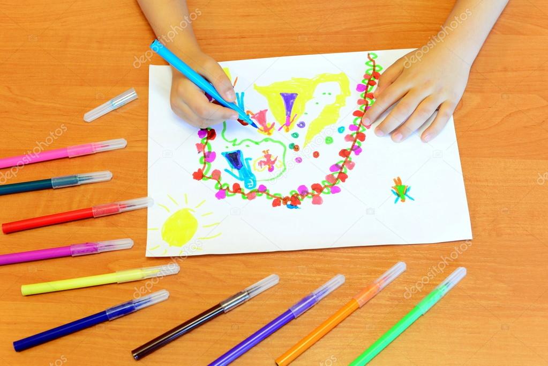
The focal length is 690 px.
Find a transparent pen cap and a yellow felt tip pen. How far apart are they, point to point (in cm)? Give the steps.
Transparent pen cap: at (136, 304), depth ≈ 59.7 cm
Yellow felt tip pen: at (100, 279), depth ≈ 60.7 cm
Difference across the image ≈ 3.9 cm
Depth difference = 60.7 - 59.7 = 1.0 cm
Distance = √(difference across the image² + depth difference²) = √(3.9² + 1.0²) = 4.0 cm
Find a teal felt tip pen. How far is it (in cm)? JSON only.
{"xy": [197, 80], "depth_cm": 63.9}
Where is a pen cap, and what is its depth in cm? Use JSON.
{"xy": [100, 247], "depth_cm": 61.9}
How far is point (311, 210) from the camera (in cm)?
62.5
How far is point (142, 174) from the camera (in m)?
0.646
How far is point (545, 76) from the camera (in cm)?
66.4
